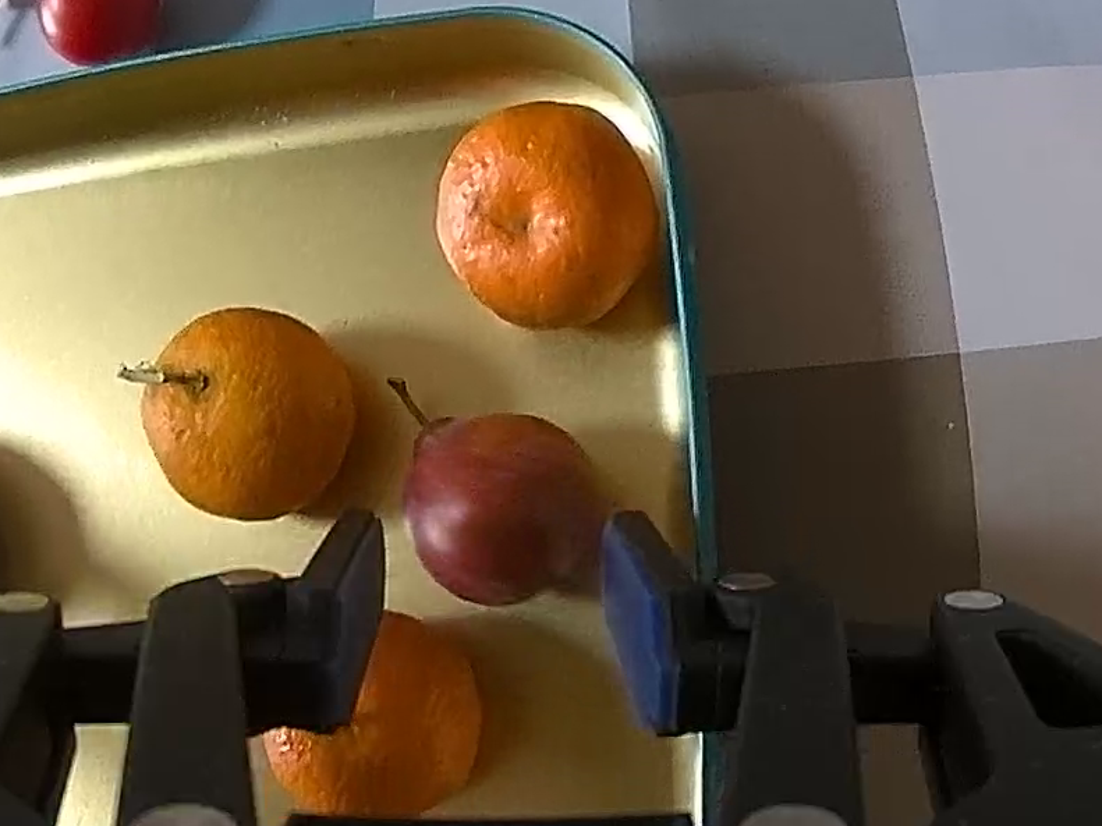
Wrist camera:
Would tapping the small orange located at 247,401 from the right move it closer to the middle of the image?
No

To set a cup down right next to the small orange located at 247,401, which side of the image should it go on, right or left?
Left

